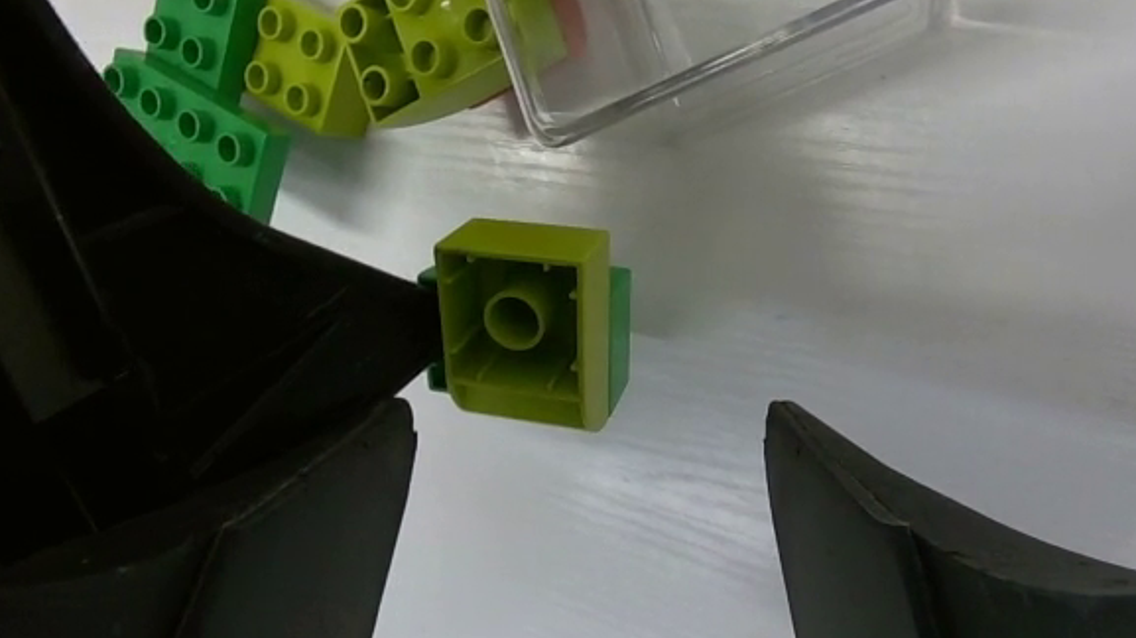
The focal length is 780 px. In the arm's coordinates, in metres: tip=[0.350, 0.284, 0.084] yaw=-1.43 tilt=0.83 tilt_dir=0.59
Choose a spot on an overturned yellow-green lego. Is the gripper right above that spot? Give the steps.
Overturned yellow-green lego: at (524, 323)
Where the gripper would land: (700, 359)
Error right in the picture ≈ -0.020 m
Error up in the picture ≈ 0.016 m
Picture right, in the arm's axes = (cos(yaw), sin(yaw)) = (cos(-1.43), sin(-1.43)) = (0.140, -0.990)
Picture up, in the arm's axes = (-sin(yaw), cos(yaw)) = (0.990, 0.140)
Move = error right × picture right + error up × picture up = -0.020 × (0.140, -0.990) + 0.016 × (0.990, 0.140) = (0.013, 0.022) m
New position = tip + move = (0.350, 0.284) + (0.013, 0.022) = (0.363, 0.306) m
Distance to move = √(0.013² + 0.022²) = 0.026 m
Lined up (within 0.02 m)? 0.026 ≥ 0.02, so no
